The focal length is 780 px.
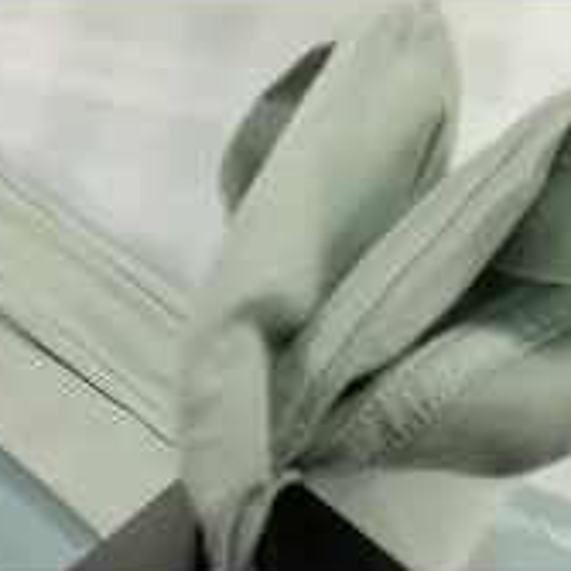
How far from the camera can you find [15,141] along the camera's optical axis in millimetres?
509

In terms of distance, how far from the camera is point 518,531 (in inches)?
16.06

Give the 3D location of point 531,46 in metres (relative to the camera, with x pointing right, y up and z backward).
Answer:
(0.139, 0.136, -0.468)

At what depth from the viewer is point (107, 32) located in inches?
20.24

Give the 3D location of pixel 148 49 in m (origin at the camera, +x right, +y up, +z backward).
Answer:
(-0.088, 0.151, -0.506)

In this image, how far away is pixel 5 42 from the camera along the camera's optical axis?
52.6 centimetres

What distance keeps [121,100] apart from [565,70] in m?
0.264

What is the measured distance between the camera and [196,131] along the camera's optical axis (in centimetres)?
48.9

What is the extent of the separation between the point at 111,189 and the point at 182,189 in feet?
0.154

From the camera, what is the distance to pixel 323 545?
14.2 centimetres

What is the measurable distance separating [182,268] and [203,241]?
21 mm

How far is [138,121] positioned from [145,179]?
3.9 centimetres

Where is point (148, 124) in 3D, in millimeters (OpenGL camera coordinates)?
(-86, 101, -495)

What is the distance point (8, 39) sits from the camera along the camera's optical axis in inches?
20.72

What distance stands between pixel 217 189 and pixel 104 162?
0.078 meters

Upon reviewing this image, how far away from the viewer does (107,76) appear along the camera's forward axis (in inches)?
19.97

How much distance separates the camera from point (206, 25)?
503mm

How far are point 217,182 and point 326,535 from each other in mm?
351
